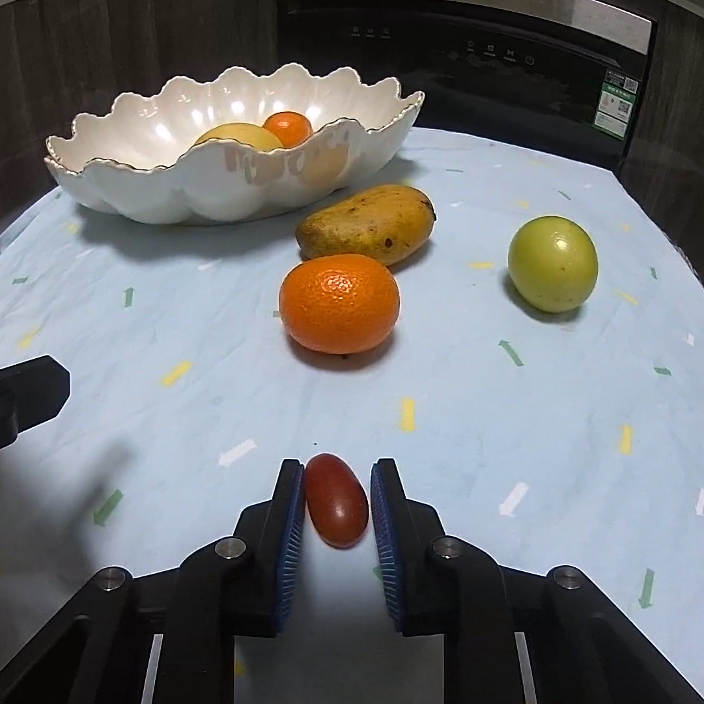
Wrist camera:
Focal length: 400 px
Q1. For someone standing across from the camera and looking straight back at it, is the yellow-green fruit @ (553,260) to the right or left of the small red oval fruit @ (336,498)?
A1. left

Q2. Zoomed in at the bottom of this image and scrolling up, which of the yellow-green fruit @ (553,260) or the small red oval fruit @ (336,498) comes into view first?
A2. the small red oval fruit

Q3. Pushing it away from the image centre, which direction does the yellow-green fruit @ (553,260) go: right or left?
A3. right

